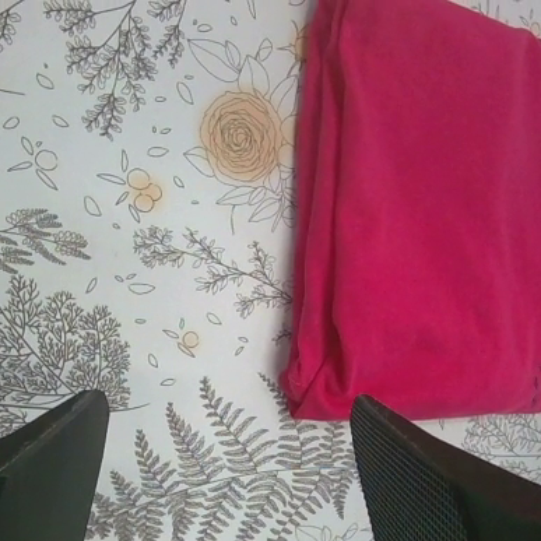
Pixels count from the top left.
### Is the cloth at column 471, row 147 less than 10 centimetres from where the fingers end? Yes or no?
No.

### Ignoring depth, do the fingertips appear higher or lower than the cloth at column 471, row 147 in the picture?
Lower.

